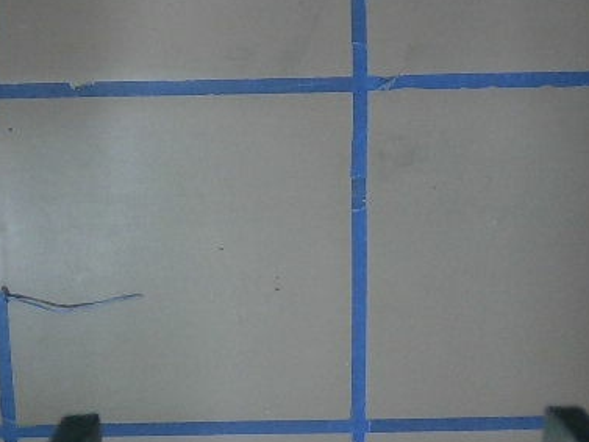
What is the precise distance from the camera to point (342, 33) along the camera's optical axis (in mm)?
467

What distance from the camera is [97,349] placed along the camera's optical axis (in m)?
0.510

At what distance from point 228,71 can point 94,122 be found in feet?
0.314

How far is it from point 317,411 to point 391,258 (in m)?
0.122

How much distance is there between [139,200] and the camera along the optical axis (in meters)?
0.487

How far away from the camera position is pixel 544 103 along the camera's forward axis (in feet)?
1.584

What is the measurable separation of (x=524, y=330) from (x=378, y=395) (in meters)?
0.111

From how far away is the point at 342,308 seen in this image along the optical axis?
510 mm

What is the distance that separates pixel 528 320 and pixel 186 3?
31.7 cm

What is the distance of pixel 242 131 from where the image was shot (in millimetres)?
479

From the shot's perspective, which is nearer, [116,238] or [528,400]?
[116,238]

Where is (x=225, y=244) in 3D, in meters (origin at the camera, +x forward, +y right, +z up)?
(0.496, -0.047, -0.016)

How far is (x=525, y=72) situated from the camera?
0.478 meters

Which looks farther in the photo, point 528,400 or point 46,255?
point 528,400

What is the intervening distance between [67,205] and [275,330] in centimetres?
16.6

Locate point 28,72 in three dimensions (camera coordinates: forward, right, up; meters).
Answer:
(0.465, -0.174, 0.097)

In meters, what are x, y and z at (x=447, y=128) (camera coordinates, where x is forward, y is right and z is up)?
(0.484, 0.102, 0.061)

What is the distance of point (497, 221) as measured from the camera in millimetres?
500

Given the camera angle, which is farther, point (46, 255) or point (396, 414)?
point (396, 414)

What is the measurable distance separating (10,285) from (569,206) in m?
0.385

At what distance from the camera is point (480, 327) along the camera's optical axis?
1.694 feet
